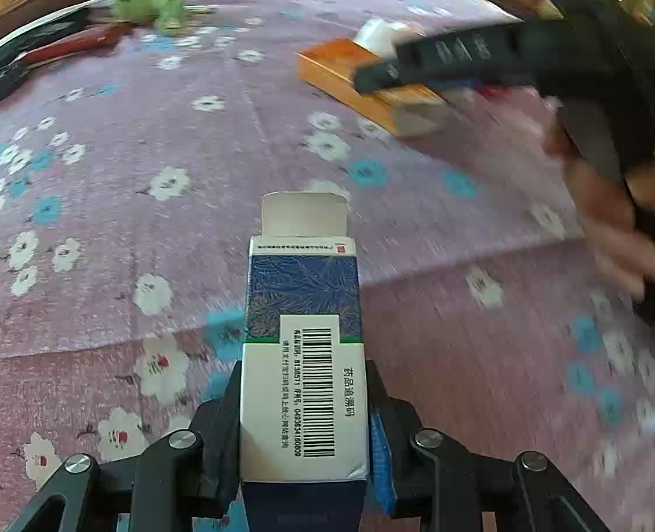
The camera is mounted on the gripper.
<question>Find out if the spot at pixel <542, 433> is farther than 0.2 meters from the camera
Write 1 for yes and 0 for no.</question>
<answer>0</answer>
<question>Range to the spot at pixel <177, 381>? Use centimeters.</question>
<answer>12.2 centimeters.</answer>
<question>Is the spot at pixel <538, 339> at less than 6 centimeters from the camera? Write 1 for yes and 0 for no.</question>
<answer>0</answer>
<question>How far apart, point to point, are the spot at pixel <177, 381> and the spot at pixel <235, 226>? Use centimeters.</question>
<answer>7.6 centimeters.</answer>
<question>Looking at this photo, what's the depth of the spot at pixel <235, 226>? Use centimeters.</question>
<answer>16.3 centimeters.</answer>
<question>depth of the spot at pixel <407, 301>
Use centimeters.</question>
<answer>14.9 centimeters.</answer>
